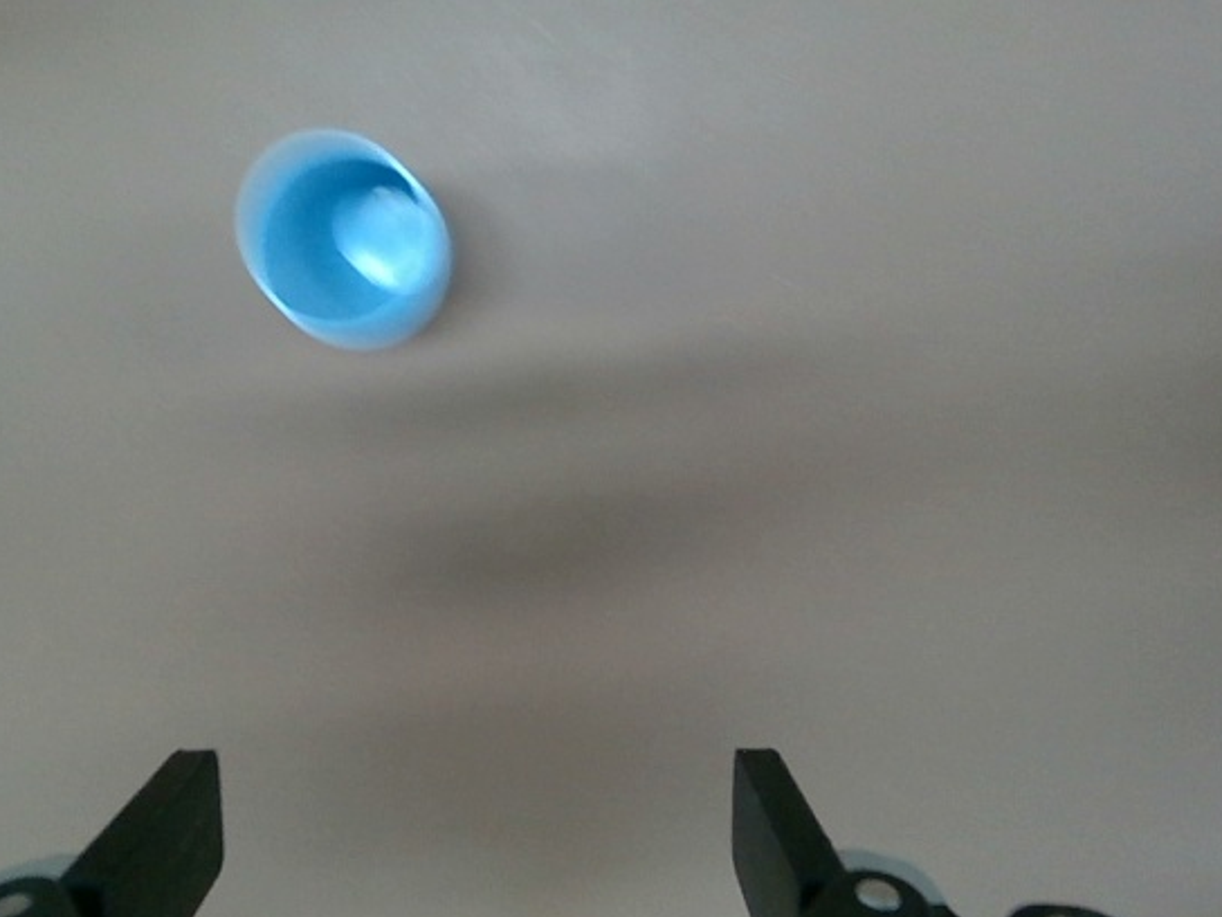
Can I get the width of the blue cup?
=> 0.118 m
